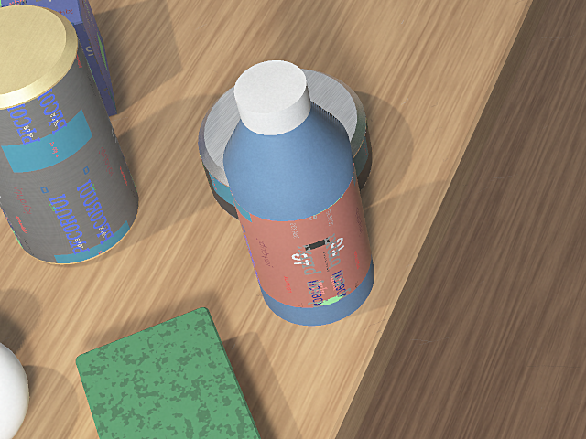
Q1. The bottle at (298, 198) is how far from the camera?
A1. 58.0cm.

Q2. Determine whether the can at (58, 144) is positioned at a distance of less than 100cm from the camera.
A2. Yes.

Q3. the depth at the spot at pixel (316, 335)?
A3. 64.8cm.

